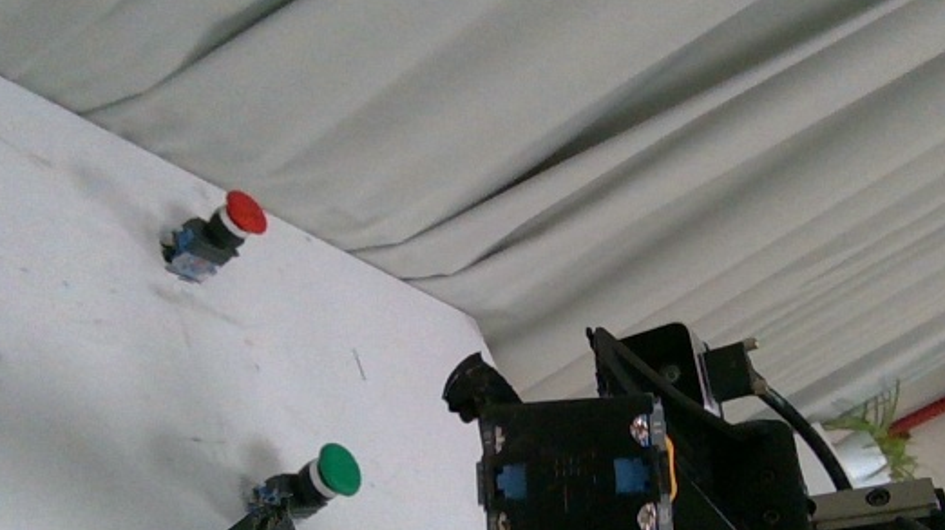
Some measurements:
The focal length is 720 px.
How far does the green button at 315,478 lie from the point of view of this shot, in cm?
47.0
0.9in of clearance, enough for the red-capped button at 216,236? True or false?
false
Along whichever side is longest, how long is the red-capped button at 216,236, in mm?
81
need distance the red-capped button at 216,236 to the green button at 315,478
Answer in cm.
20.4
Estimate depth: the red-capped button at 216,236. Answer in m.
0.535
